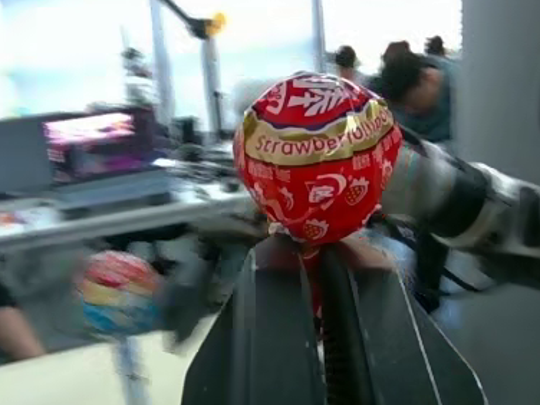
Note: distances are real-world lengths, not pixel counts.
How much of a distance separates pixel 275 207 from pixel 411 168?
29.1 centimetres

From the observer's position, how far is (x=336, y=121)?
3.22 inches

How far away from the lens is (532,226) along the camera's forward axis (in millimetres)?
373

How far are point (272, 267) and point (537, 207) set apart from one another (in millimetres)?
342

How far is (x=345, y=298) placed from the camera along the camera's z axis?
74 millimetres

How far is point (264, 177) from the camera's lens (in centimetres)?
8.5

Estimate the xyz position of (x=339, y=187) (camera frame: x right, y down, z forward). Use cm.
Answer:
(1.0, -0.2, 8.2)

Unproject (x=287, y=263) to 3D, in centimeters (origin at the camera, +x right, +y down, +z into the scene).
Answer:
(0.2, 0.9, 8.0)

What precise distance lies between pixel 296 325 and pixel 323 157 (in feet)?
0.083

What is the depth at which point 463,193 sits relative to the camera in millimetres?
374

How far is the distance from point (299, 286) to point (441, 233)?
340 millimetres

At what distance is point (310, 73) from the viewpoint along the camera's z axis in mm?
88

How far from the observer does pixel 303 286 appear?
0.245 feet

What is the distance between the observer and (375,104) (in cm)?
8.9

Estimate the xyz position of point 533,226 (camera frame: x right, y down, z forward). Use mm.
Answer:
(175, 16, 373)

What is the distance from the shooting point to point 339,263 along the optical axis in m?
0.081
